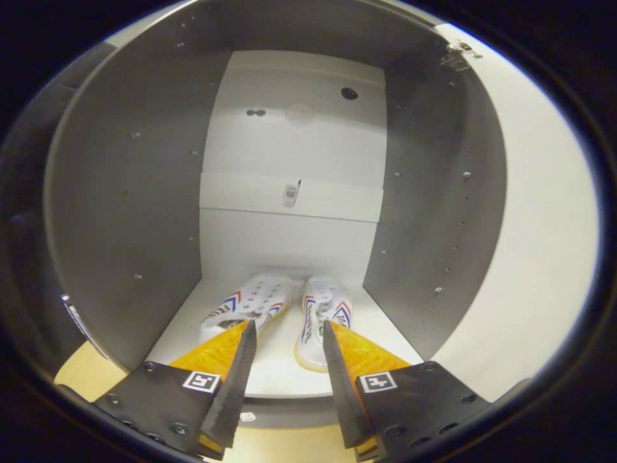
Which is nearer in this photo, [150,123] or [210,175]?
[150,123]

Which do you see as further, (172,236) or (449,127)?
(172,236)

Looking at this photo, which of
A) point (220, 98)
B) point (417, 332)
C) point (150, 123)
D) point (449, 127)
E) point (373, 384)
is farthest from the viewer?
point (220, 98)

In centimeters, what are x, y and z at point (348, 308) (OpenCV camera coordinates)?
(5.8, 12.4, 27.8)

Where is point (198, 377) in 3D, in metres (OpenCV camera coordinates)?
(-0.044, 0.068, 0.057)

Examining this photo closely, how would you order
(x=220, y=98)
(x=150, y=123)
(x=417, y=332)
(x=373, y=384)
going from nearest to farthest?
1. (x=373, y=384)
2. (x=150, y=123)
3. (x=417, y=332)
4. (x=220, y=98)

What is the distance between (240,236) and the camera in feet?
1.221

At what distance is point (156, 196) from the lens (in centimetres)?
19.4

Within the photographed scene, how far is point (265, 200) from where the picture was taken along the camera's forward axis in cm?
36.3

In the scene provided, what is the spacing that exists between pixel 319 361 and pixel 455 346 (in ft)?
0.482

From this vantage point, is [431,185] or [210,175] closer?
[431,185]

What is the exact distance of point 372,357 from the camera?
0.289 ft

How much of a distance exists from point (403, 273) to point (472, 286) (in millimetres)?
140

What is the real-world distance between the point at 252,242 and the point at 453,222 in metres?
0.325

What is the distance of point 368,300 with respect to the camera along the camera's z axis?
367 mm

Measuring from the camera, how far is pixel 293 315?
0.288 meters

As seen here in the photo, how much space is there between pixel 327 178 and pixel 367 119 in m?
0.170

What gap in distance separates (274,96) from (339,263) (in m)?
0.403

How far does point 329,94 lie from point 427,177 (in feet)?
0.877

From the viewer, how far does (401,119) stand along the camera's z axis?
0.301 metres

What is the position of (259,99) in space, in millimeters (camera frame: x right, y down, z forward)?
(-86, -288, 315)

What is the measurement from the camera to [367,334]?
10.06 inches

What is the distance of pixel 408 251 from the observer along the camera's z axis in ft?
0.940
